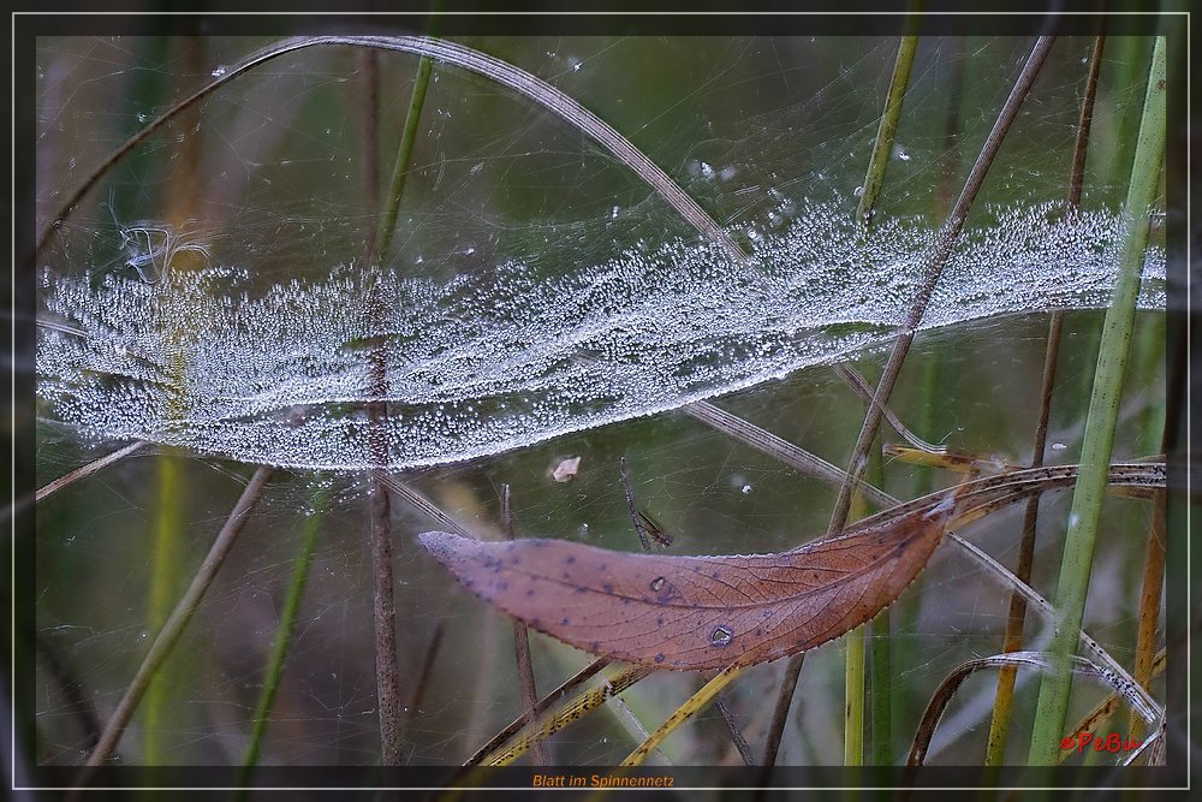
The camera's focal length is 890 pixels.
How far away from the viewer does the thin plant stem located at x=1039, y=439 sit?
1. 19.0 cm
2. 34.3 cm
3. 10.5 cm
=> 3
